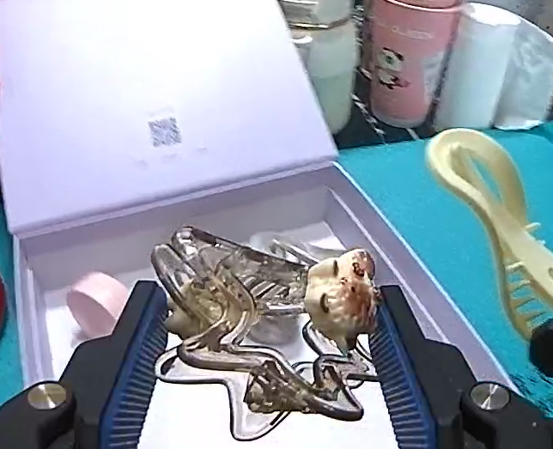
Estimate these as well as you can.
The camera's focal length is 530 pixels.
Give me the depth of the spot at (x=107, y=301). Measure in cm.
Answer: 28 centimeters
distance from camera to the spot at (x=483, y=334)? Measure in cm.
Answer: 33 centimeters
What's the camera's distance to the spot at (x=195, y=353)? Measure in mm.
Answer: 104 millimeters
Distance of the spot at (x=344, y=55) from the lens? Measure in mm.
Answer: 431 millimeters
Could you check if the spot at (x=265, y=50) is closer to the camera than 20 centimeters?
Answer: No
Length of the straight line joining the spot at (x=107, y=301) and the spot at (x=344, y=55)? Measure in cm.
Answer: 29 centimeters
